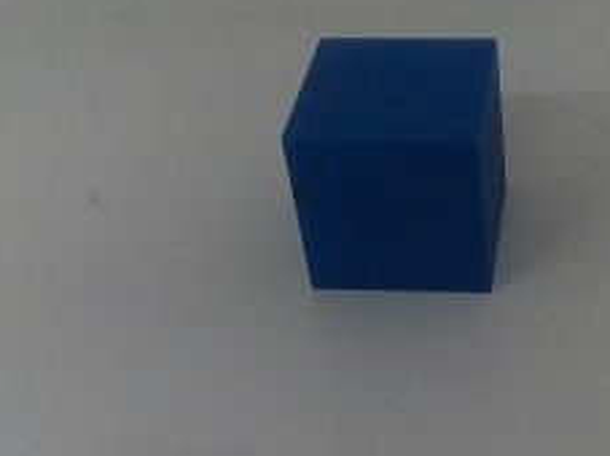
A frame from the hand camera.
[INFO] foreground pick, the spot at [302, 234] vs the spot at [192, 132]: The spot at [302, 234]
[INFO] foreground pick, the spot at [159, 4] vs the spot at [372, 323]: The spot at [372, 323]
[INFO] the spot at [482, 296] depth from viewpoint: 32.8 centimetres
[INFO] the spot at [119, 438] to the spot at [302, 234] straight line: 7.2 centimetres
